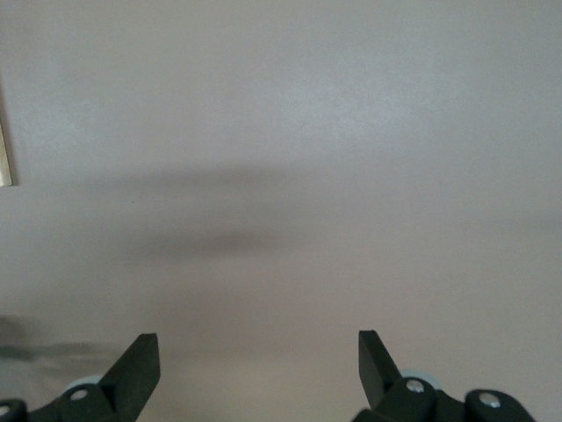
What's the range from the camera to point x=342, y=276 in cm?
54.1cm
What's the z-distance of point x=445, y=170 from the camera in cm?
50.1cm
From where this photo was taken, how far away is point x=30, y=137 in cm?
50.8cm
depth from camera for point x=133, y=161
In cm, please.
51.1cm
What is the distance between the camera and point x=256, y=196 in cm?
51.8cm
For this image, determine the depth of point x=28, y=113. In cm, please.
50.1cm
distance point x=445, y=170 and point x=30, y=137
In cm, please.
62.4cm
